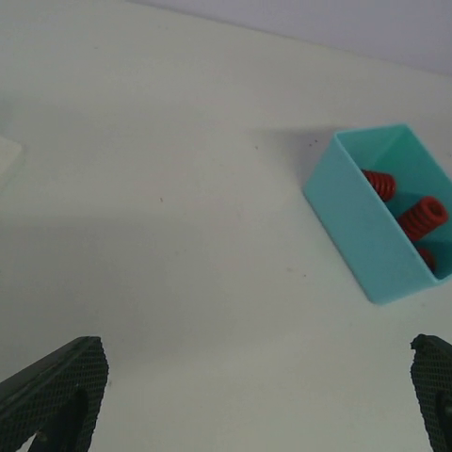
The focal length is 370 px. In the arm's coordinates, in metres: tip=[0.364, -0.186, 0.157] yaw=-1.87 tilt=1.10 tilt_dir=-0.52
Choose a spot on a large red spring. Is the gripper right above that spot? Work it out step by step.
Large red spring: at (428, 214)
Going straight down, the gripper lands at: (154, 428)
Gap right in the picture: about 0.197 m
Gap up in the picture: about 0.161 m
Picture right, in the arm's axes = (cos(yaw), sin(yaw)) = (cos(-1.87), sin(-1.87)) = (-0.295, -0.956)
Picture up, in the arm's axes = (-sin(yaw), cos(yaw)) = (0.956, -0.295)
Move = gap right * picture right + gap up * picture up = 0.197 * (-0.295, -0.956) + 0.161 * (0.956, -0.295) = (0.096, -0.236) m
Goal = tip + move = (0.364, -0.186) + (0.096, -0.236) = (0.460, -0.422) m
Distance to move = sqrt(0.096^2 + (-0.236)^2) = 0.255 m
Lined up (within 0.02 m)? 0.255 >= 0.02, so no
